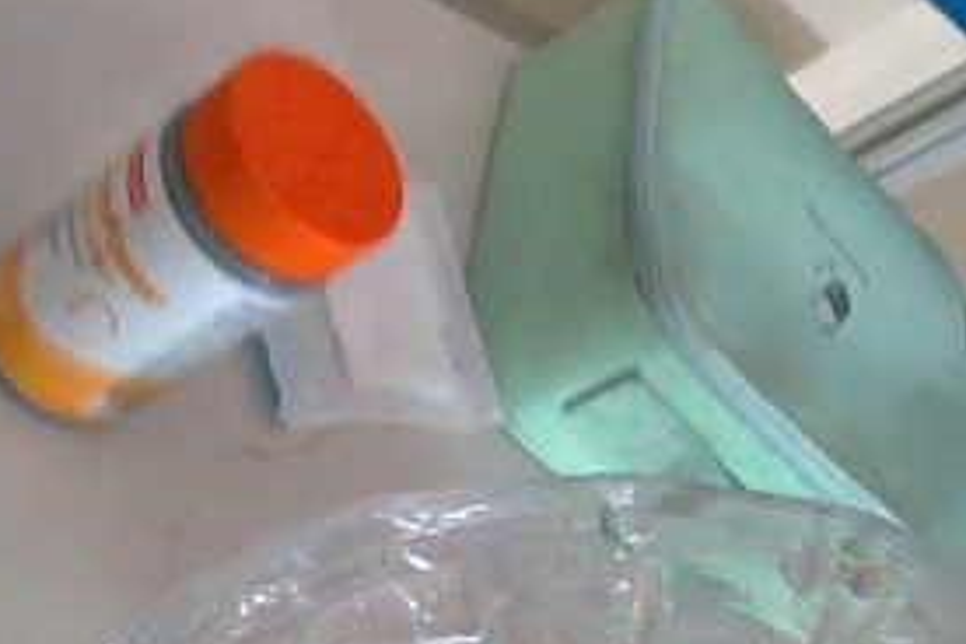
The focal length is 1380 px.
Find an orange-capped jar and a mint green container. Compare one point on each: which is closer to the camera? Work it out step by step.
Orange-capped jar: at (271, 183), depth ≈ 29.5 cm
Mint green container: at (705, 292), depth ≈ 47.6 cm
Comparison: 29.5 < 47.6
Closer: orange-capped jar
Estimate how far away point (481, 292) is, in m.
0.516
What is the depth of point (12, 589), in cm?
32.9
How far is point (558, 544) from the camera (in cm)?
9.4
